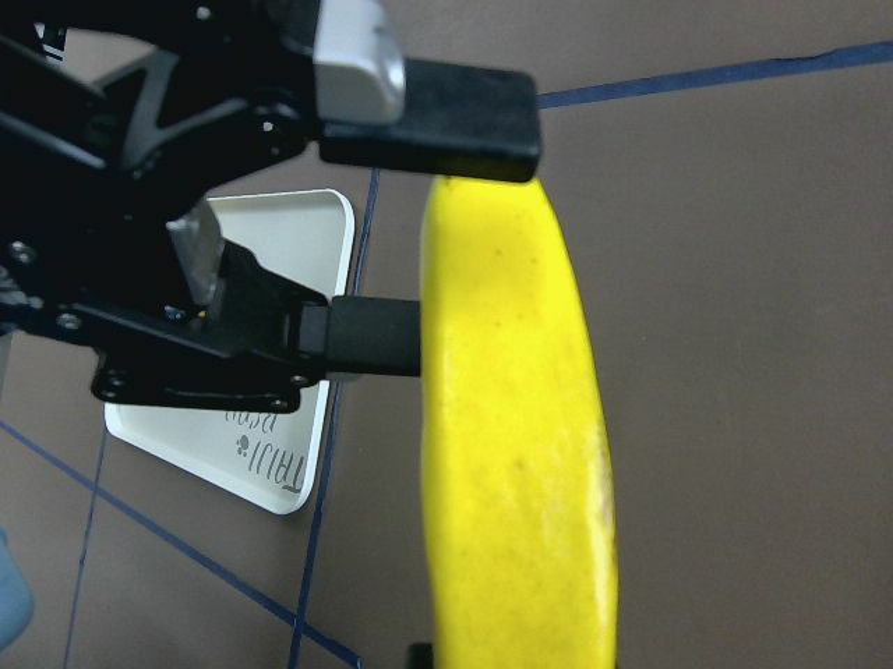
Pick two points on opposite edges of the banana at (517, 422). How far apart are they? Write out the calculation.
Real span ≈ 3.3 cm
Opposite edges: (424, 428), (602, 418)
Apparent span = √((602 − 424)² + (428 − 418)²) = 178 px
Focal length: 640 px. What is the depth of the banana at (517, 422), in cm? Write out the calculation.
Depth = focal length × real span / apparent span = 640 × 3.3 / 178 = 11.9 cm
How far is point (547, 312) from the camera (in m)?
0.128
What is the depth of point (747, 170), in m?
0.327
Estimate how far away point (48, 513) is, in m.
0.841
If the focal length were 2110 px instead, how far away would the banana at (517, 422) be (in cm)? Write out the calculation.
Depth = focal length × real span / apparent span = 2110 × 3.3 / 178 = 39.1 cm
